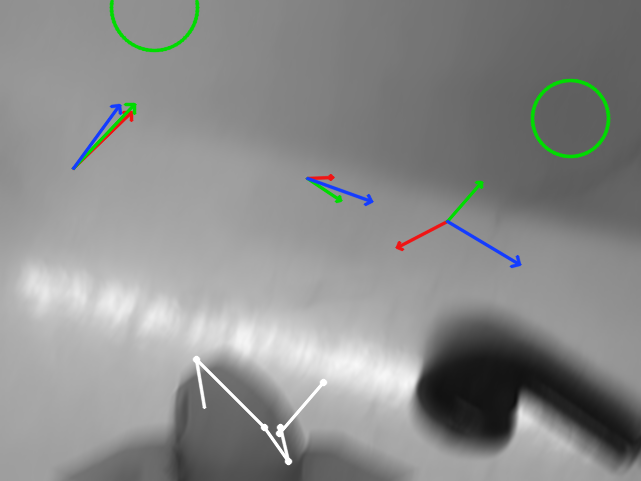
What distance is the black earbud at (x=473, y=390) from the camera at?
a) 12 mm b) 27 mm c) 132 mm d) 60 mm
c
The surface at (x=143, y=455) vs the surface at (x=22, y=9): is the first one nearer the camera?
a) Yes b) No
a
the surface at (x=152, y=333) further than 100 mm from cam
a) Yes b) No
a
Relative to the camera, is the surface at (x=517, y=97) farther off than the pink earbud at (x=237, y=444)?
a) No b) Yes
b
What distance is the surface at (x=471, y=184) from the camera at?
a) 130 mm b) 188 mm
a
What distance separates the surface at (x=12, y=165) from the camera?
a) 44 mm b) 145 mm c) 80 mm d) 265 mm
b
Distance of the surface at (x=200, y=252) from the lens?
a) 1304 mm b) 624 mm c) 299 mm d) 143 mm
d
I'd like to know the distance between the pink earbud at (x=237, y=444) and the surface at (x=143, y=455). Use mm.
10 mm
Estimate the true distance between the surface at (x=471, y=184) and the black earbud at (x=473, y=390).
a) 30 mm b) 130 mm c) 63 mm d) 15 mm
a
